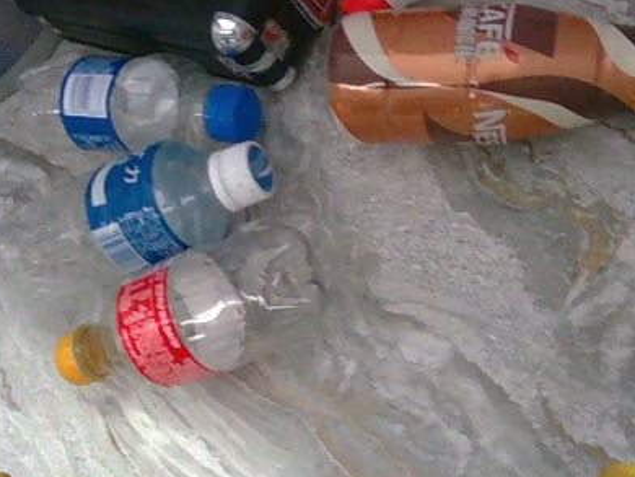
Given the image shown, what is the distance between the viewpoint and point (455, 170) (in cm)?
30.5

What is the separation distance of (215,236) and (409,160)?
104 millimetres

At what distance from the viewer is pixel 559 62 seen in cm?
24.5

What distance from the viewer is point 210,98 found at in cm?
33.5

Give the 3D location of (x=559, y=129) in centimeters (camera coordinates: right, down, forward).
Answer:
(9.9, -4.5, 26.4)

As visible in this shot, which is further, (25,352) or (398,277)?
(25,352)

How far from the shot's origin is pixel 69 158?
0.432m

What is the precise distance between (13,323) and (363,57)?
0.299m

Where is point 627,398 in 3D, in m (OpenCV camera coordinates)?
(0.121, 0.062, 0.248)

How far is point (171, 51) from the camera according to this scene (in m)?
0.353

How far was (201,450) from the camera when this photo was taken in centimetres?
32.7

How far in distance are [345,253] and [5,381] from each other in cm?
25.1

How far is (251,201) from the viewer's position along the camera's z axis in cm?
31.6

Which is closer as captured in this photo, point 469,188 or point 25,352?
point 469,188

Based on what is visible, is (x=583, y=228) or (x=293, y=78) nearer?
(x=583, y=228)

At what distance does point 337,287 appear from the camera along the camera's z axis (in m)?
0.317

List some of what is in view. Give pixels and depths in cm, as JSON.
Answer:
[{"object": "brown coffee bottle", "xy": [510, 72], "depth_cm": 24.8}, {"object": "orange cap", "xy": [80, 355], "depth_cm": 32.4}]
